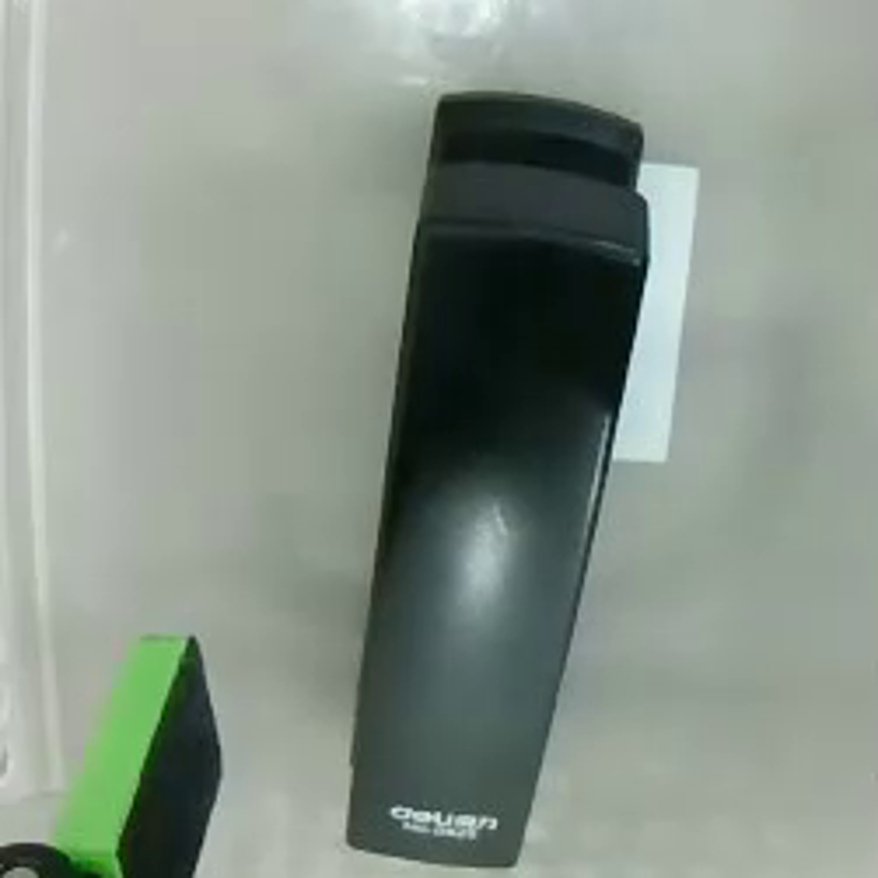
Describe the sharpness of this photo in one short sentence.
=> The photo is somewhat soft and blurry.
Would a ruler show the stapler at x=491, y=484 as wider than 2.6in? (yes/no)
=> No
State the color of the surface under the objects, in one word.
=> Gray
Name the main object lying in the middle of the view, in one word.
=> Stapler
